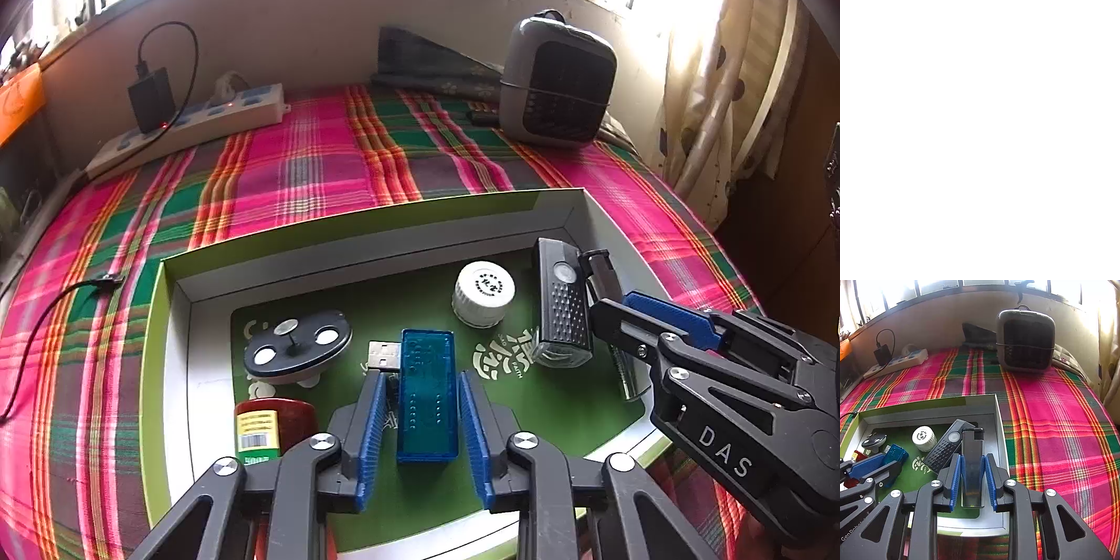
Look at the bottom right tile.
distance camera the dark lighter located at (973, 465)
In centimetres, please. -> 11 centimetres
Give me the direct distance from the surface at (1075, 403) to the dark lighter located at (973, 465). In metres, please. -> 0.21 metres
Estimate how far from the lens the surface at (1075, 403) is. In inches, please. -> 8 inches
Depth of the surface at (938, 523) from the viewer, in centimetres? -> 10 centimetres
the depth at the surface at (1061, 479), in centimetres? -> 12 centimetres
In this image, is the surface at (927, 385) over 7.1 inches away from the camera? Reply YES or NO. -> YES
